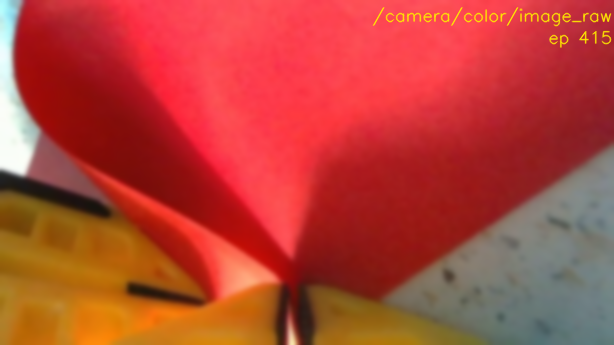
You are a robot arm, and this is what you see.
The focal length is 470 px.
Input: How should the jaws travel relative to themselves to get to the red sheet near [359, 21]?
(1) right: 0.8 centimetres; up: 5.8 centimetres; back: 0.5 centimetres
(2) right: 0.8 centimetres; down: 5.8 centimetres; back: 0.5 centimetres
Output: 1
